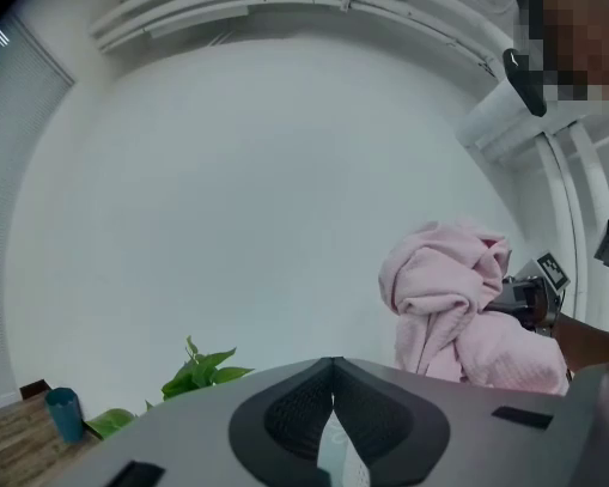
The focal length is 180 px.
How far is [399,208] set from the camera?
0.609 metres

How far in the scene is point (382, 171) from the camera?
2.101 feet

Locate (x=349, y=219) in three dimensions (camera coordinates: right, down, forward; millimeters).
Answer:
(152, -83, 597)

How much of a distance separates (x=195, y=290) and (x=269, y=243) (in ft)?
0.962

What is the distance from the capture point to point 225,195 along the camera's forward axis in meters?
0.617

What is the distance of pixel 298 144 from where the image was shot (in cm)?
66.1

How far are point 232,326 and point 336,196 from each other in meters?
0.549

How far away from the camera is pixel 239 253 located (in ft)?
1.882

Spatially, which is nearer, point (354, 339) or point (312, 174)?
point (354, 339)

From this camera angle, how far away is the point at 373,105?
720mm

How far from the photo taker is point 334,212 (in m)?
0.603

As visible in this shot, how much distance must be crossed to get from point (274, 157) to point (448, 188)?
72.7 cm

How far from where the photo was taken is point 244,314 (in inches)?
20.96

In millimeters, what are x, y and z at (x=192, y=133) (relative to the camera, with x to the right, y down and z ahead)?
(-490, -482, 685)

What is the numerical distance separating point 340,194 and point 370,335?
495 mm

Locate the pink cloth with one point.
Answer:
(445, 298)

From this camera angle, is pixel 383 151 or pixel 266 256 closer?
pixel 266 256
